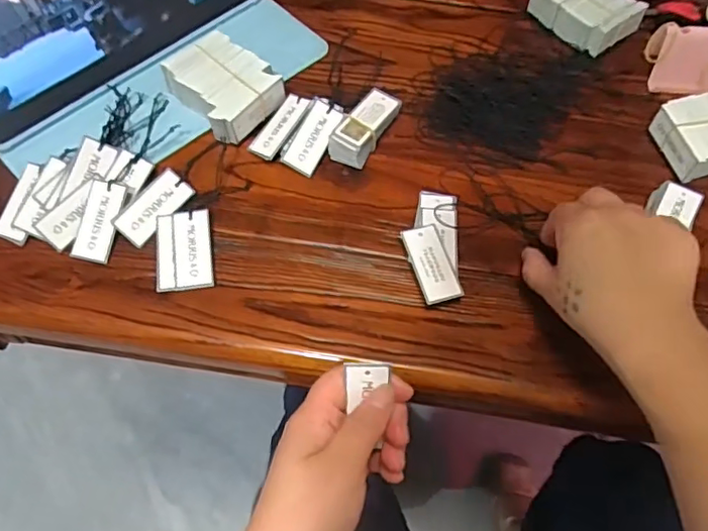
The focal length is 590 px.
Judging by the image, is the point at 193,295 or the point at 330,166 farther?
the point at 330,166

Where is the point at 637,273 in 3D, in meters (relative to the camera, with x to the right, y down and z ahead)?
(0.155, 0.004, 0.322)

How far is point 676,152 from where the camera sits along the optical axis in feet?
1.484

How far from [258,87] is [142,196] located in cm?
12.4

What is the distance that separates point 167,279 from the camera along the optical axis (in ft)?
1.320

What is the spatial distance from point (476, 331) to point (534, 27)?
311mm

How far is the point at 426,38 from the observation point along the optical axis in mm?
533

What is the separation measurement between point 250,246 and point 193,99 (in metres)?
0.139

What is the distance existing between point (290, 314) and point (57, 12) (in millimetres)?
295

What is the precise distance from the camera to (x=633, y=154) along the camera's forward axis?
0.459m

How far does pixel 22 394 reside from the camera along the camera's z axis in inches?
41.82

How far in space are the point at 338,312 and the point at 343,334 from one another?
1.8 cm

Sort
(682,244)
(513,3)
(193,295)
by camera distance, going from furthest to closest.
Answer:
(513,3) > (193,295) > (682,244)

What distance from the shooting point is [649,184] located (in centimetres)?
44.7

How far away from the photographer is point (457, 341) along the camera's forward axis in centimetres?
38.4

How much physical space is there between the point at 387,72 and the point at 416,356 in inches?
10.32

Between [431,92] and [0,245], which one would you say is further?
[431,92]

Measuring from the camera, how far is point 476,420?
1.031 metres

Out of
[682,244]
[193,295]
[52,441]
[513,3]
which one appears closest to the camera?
[682,244]

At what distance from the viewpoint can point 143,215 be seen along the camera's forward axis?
0.422 meters

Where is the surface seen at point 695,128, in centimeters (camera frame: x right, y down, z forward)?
(25.8, -10.3, 44.5)

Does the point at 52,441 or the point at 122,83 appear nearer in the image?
the point at 122,83

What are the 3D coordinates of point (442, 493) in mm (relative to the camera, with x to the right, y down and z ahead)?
(155, 396, 1027)
